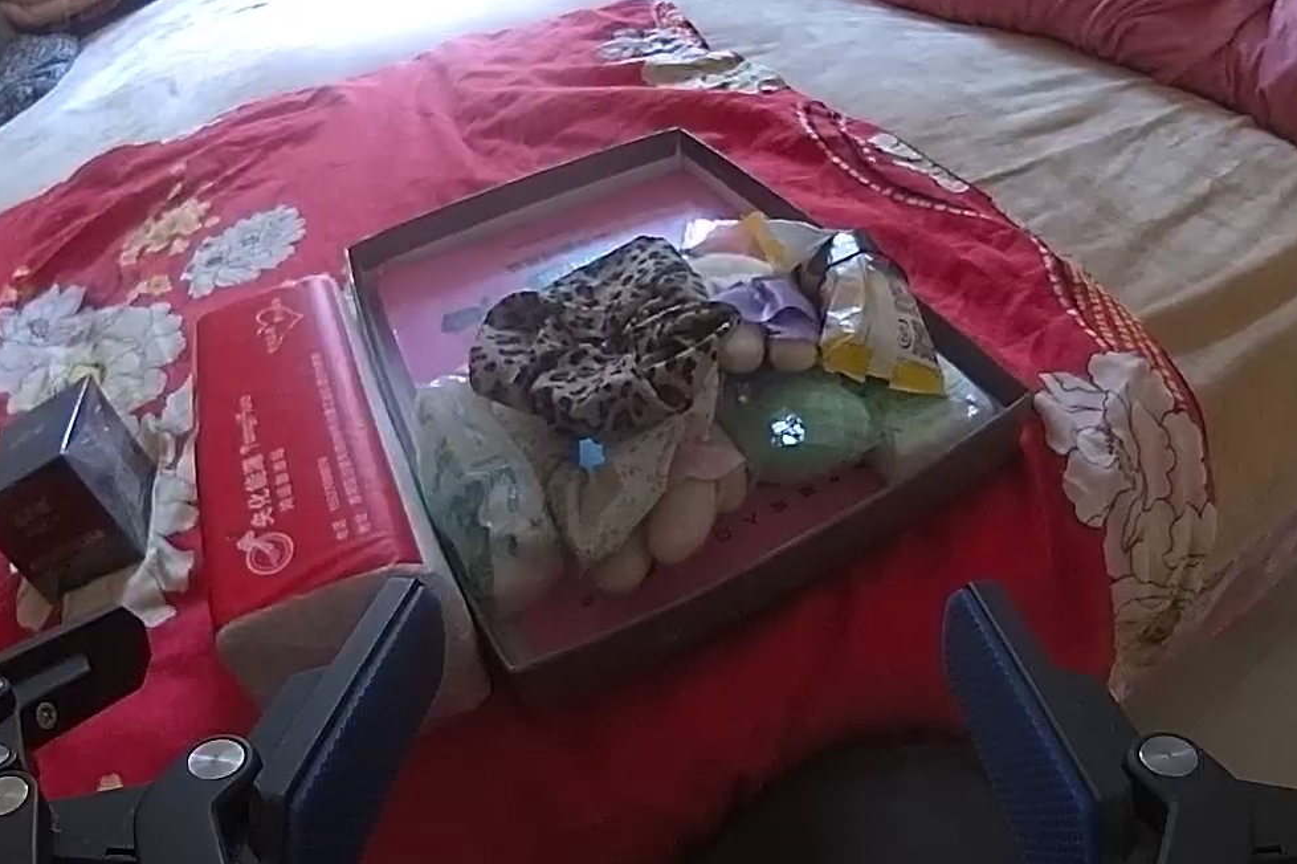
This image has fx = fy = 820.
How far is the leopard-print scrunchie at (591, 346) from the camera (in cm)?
28.7
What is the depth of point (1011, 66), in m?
0.635
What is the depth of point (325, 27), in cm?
95.4
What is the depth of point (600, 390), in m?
0.253
